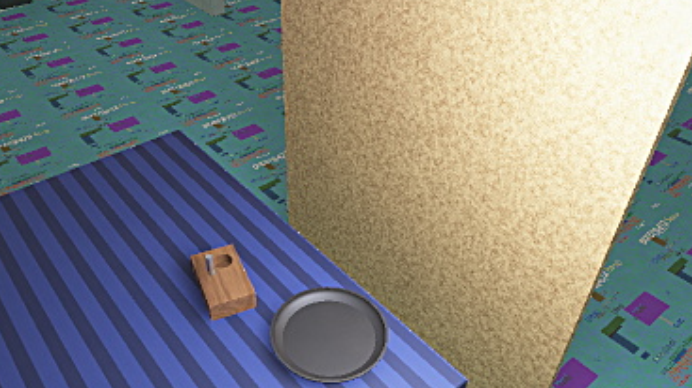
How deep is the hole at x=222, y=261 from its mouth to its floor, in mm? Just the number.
18
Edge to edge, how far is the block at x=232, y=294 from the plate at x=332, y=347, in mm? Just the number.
42
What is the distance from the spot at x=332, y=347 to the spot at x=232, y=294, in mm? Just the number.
183
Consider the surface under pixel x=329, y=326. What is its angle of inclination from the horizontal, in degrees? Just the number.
0
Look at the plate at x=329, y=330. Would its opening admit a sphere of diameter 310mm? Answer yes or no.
No.
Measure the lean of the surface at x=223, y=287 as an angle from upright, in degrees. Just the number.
90
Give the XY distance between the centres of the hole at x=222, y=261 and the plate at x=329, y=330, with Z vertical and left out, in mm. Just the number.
227
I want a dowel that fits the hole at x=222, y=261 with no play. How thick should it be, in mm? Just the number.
34
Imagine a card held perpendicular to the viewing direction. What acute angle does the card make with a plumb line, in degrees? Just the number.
38
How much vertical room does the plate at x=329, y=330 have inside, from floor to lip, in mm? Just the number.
13
